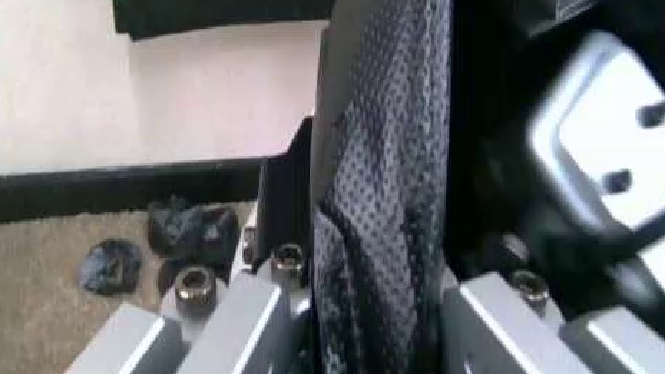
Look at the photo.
I want to know how far the garbage bag at (111, 268) is from the camera. (Unit: cm)
49.6
Determine whether the garbage bag at (111, 268) is wider than 10 cm. True or false?
False
